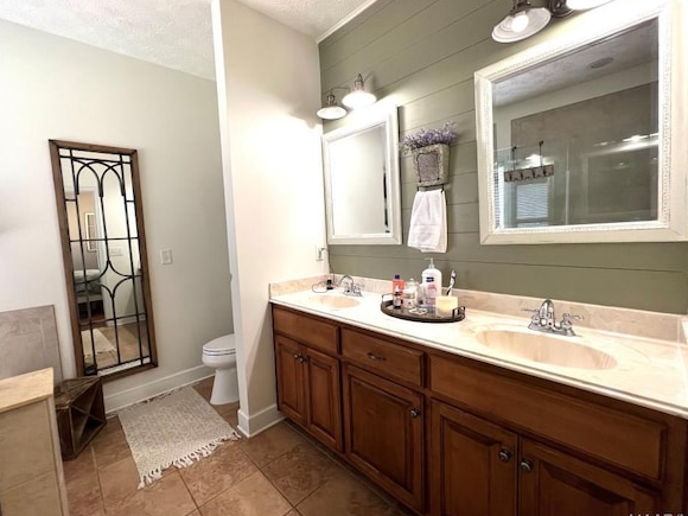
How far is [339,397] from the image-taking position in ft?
5.26

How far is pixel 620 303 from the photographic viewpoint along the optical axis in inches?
46.9

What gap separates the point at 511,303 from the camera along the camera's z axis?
1449 millimetres

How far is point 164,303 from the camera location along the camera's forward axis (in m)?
2.48

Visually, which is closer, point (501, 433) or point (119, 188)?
point (501, 433)

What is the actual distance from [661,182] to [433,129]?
91 centimetres

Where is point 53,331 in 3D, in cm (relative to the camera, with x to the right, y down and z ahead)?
(-194, 49, 198)

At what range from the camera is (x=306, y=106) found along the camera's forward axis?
2163mm

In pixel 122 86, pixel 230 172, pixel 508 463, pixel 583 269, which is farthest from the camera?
pixel 122 86

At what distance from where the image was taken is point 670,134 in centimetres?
105

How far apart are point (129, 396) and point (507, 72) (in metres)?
3.21

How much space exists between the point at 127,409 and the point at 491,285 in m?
2.68

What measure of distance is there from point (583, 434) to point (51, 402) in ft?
5.23

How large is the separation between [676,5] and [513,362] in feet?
4.18

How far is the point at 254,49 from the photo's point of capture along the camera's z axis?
187cm

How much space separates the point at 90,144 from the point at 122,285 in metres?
1.05

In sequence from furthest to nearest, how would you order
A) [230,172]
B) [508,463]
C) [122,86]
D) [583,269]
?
[122,86] > [230,172] > [583,269] > [508,463]

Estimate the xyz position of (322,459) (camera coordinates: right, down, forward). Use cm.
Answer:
(-13, 115, 176)

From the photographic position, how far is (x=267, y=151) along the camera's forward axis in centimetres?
195

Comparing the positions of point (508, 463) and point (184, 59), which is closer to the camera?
point (508, 463)

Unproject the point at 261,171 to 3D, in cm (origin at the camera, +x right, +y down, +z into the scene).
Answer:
(-53, -56, 193)

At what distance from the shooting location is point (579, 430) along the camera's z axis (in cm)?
88

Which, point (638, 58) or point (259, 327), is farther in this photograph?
point (259, 327)
